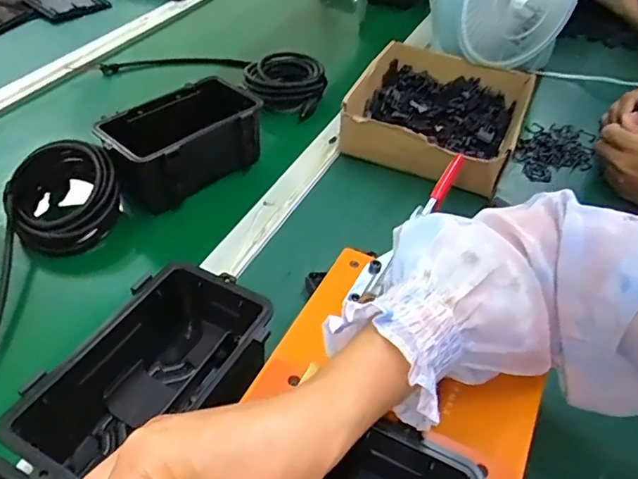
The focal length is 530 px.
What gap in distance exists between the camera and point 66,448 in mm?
432

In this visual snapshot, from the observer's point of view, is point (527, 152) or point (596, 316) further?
point (527, 152)

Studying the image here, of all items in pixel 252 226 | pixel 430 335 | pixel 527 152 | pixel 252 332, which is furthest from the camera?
pixel 527 152

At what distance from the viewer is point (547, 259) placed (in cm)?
32.0

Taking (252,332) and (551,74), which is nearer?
(252,332)

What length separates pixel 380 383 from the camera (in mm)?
261

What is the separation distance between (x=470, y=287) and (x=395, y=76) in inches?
20.55

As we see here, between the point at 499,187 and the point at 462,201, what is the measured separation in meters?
0.07

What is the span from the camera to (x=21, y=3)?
0.93 meters

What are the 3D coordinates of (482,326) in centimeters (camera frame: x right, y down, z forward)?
(9.3, 4.9, 29.9)

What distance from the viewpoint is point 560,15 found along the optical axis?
765 millimetres

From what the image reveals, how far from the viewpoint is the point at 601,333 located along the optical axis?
30.8cm

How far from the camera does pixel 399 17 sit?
1.08m

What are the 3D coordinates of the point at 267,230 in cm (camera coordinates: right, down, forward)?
(-5.5, -0.9, 57.0)

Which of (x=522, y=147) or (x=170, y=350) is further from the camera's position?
(x=522, y=147)

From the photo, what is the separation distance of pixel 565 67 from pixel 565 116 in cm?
9.9

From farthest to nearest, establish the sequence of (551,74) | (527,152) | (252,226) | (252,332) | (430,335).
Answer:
1. (551,74)
2. (527,152)
3. (252,226)
4. (252,332)
5. (430,335)

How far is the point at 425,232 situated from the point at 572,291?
0.10 metres

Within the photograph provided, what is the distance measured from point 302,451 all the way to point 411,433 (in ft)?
0.31

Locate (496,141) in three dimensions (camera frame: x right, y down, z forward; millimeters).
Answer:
(231, -127, 686)

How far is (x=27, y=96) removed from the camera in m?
0.77

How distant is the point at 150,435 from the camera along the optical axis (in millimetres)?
229

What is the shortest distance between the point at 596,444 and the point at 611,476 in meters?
0.03
